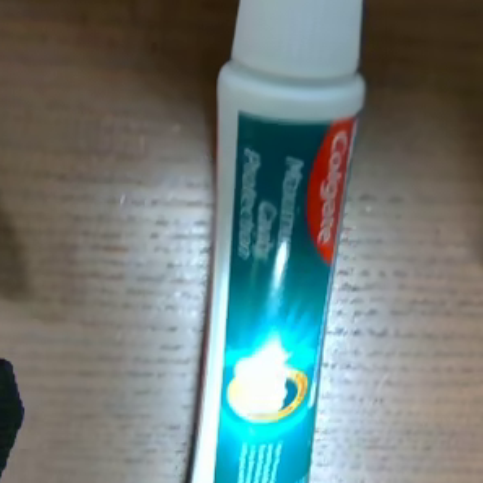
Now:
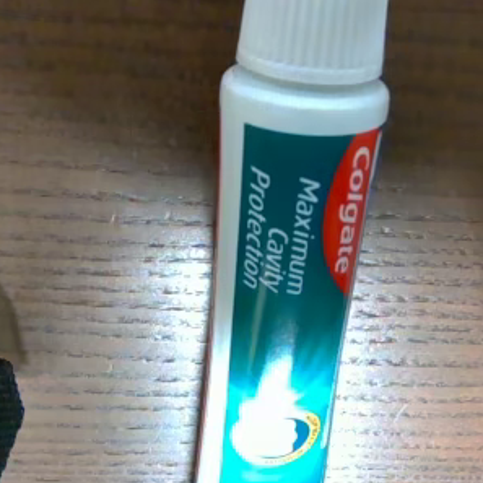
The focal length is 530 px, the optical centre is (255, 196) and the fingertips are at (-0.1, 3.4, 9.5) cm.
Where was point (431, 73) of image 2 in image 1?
[406, 68]
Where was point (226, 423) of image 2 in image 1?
[223, 385]
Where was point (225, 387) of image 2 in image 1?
[222, 352]
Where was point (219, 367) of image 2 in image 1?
[217, 333]
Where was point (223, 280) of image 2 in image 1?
[220, 252]
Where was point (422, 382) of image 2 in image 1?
[402, 352]
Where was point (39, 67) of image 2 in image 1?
[59, 63]
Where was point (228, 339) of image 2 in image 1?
[224, 307]
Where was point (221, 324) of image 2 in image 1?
[219, 294]
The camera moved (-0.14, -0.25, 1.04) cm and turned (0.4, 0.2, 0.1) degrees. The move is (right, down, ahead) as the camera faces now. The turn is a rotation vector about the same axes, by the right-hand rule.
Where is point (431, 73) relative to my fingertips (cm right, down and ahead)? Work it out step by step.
Match in image 1: (406, 68)
Lens distortion: small
Corrected for the turn = (406, 68) rotated by (-0.4, -0.2, -0.1) degrees = (404, 72)
Parallax in x = 404 - 431 = -27 px
Pixels from centre = 404 - 255 = 149 px
Depth = (focal length × move right - pixels from centre × move ahead) / parallax = (530 × (-0.14) - 149 × 1.04) / (-27) = (-74.2 - 154.96) / (-27) = -229.16 / (-27) = 8.5 cm
Right of the camera = (x - centre x) × depth / focal length = (431 - 255) × 8.5 / 530 = 2.8 cm
Down from the camera = (y - centre y) × depth / focal length = (73 - 196) × 8.5 / 530 = -2.0 cm
Offset = (right, down, depth) - fingertips = (2.8, -2.0, 8.5) - (-0.1, 3.4, 9.5) = (2.9, -5.4, -1.0) cm
Would the fingertips close on that exact spot? no
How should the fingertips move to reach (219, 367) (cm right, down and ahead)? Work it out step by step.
Match in image 1: (217, 333)
Lens distortion: small
Corrected for the turn = (217, 333) rotated by (-0.4, -0.2, -0.1) degrees = (215, 337)
Parallax in y = 337 - 367 = -30 px
Pixels from centre = 337 - 196 = 141 px
Depth = (focal length × move down - pixels from centre × move ahead) / parallax = (530 × (-0.25) - 141 × 1.04) / (-30) = (-132.5 - 146.64) / (-30) = -279.14 / (-30) = 9.3 cm
Right of the camera = (x - centre x) × depth / focal length = (219 - 255) × 9.3 / 530 = -0.6 cm
Down from the camera = (y - centre y) × depth / focal length = (367 - 196) × 9.3 / 530 = 3.0 cm
Offset = (right, down, depth) - fingertips = (-0.6, 3.0, 9.3) - (-0.1, 3.4, 9.5) = (-0.5, -0.4, -0.2) cm
Would the fingertips close on that exact spot? yes
